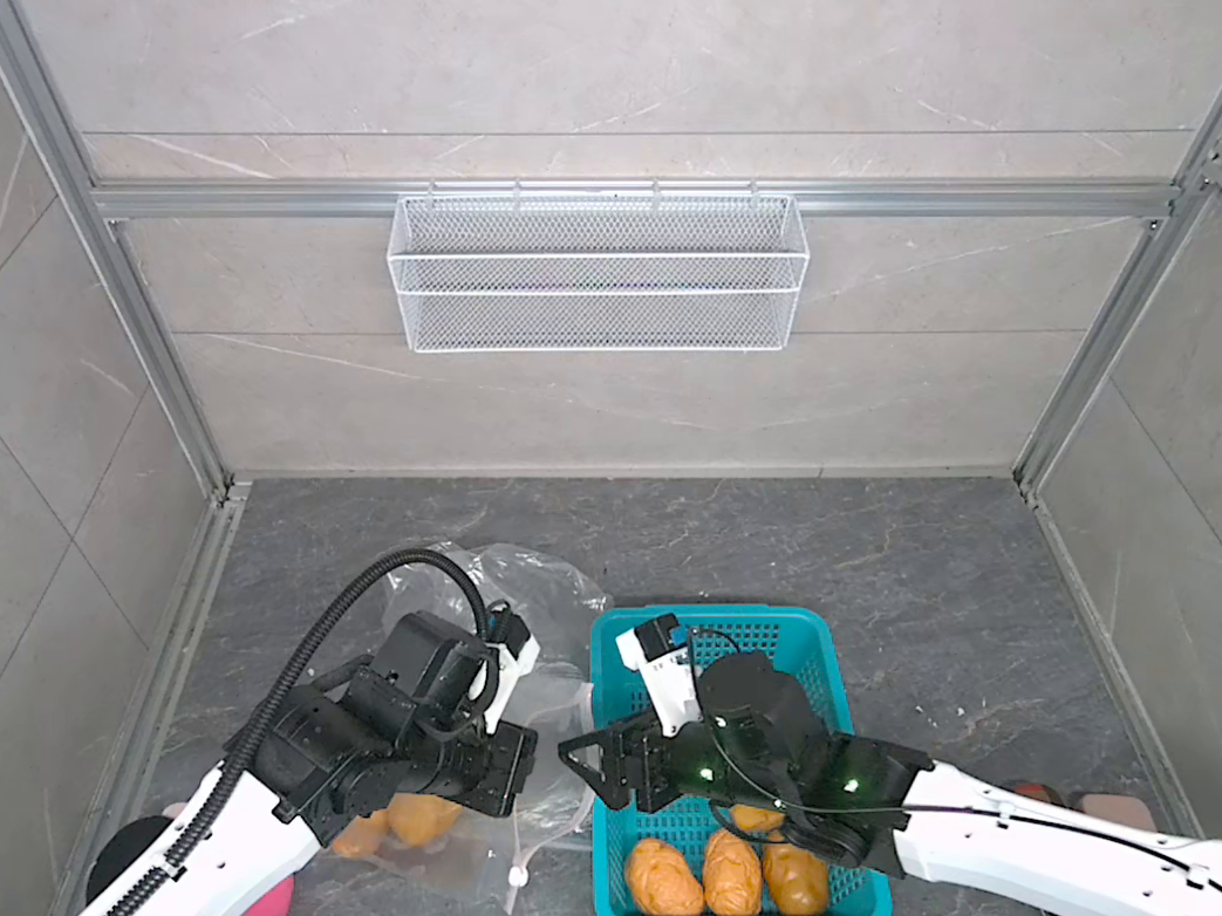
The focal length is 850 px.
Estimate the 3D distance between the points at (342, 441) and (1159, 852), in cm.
105.7
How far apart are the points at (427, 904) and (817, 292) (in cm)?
83.0
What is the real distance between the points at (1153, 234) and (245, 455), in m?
1.185
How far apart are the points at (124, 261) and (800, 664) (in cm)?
89.9
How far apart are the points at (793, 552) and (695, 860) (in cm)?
47.1
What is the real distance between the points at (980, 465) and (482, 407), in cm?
74.4
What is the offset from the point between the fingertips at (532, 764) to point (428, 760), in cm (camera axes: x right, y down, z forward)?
-6.1, -4.1, -15.5
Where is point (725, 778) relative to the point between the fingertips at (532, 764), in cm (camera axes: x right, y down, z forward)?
15.0, -1.2, -9.1
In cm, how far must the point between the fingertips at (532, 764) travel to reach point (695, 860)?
21.5
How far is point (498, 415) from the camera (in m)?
1.185
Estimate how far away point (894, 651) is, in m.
1.050
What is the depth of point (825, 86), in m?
0.860
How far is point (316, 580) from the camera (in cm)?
111.3
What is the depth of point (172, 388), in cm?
111.1
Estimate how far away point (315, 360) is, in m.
1.116
